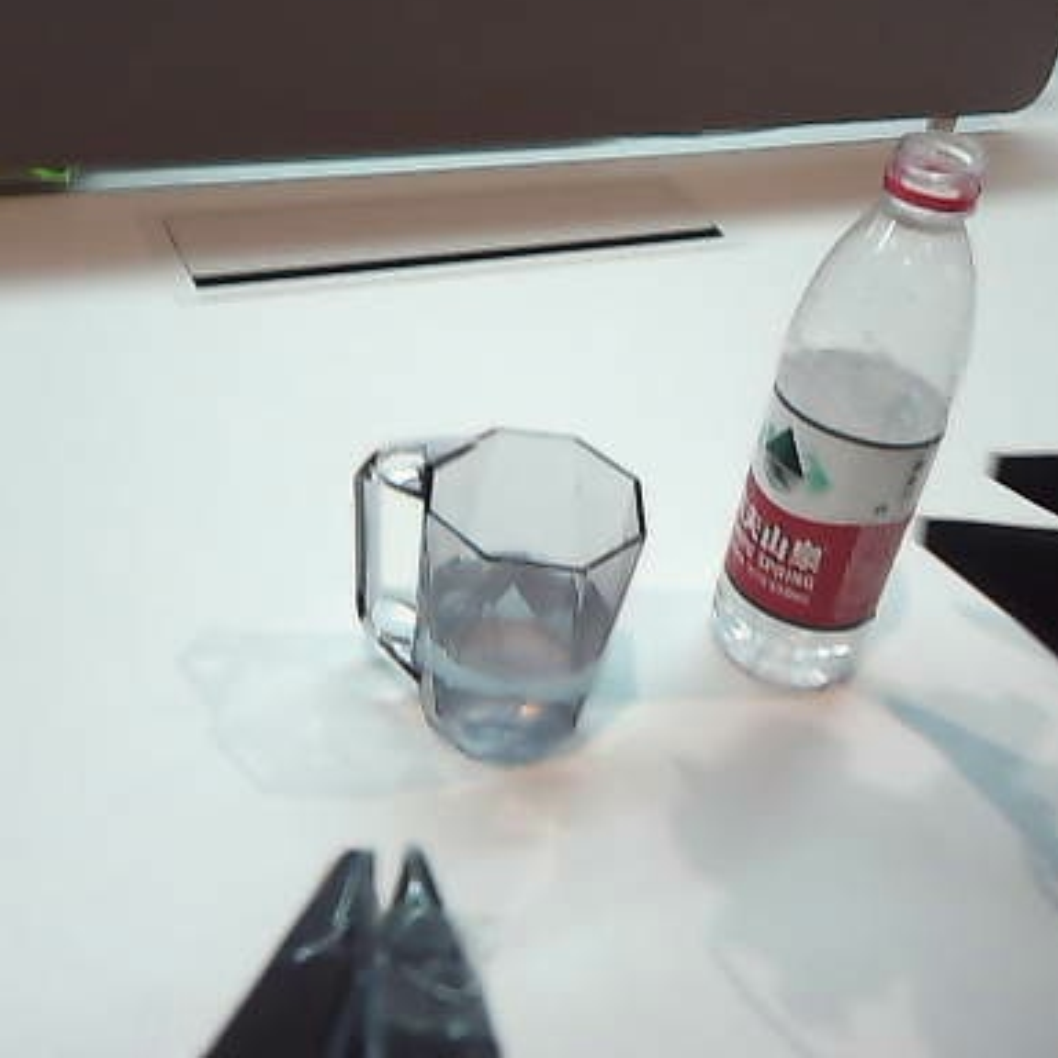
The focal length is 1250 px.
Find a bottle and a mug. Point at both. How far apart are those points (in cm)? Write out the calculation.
Bottle: pixel (877, 340), depth ≈ 44.7 cm
Mug: pixel (533, 522), depth ≈ 47.7 cm
Offset across the image ≈ 14.0 cm
Depth offset = 47.7 - 44.7 = 3.0 cm
Total distance = sqrt(offset across the image^2 + depth offset^2) = sqrt(14.0^2 + 3.0^2) = 14.3 cm
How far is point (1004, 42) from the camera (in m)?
1.08
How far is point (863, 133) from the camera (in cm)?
111.7
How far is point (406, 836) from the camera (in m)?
0.44
